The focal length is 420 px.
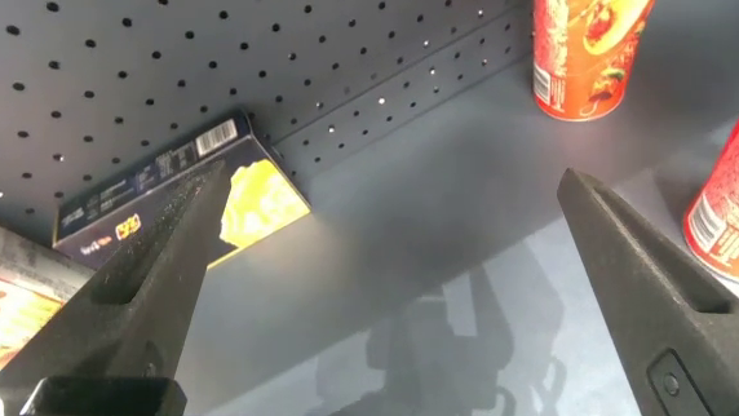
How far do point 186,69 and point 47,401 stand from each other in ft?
0.875

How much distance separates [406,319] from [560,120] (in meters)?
0.207

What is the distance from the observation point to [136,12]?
0.246 m

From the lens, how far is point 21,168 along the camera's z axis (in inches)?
11.04

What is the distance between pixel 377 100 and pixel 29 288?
0.977 ft

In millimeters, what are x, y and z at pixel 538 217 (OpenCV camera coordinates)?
(124, 7, 317)

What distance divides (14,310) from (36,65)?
0.578ft

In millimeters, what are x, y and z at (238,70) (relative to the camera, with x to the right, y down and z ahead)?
(-94, -98, 302)

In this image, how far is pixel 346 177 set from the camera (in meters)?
0.390

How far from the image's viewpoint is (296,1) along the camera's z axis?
0.927 feet

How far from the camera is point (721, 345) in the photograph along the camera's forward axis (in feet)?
0.231

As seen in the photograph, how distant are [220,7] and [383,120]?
6.71 inches

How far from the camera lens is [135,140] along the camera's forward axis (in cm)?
30.5

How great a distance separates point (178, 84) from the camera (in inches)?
11.58

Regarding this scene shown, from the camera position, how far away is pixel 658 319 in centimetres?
8.3

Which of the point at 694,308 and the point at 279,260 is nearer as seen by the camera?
the point at 694,308

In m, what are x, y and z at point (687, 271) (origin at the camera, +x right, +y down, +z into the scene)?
(0.062, 0.012, 0.084)

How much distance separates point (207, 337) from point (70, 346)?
0.977ft

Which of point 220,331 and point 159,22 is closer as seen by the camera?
point 159,22

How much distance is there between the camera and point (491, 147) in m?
0.361

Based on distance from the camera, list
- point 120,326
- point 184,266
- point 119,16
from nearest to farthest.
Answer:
point 120,326, point 184,266, point 119,16

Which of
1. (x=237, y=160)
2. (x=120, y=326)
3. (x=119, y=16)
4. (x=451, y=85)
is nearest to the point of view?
(x=120, y=326)

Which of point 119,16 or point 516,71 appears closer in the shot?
point 119,16
